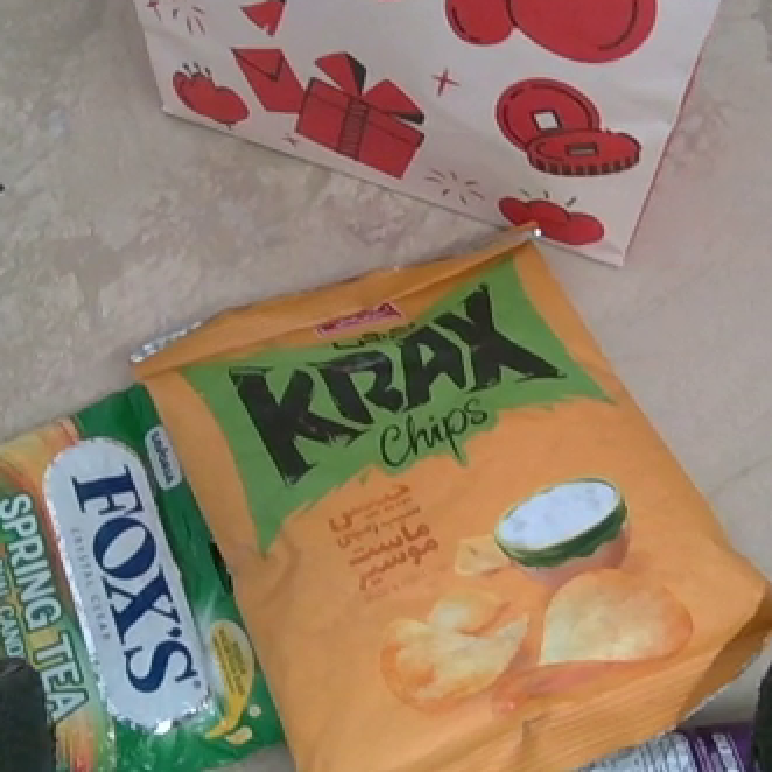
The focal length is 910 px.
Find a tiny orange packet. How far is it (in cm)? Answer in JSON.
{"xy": [493, 591], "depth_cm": 26.2}
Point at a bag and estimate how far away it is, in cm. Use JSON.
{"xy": [460, 22], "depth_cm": 27.7}
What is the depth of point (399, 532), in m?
0.271
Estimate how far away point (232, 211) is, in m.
0.375
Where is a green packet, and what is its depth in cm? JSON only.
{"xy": [57, 551], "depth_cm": 28.6}
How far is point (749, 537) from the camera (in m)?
0.310
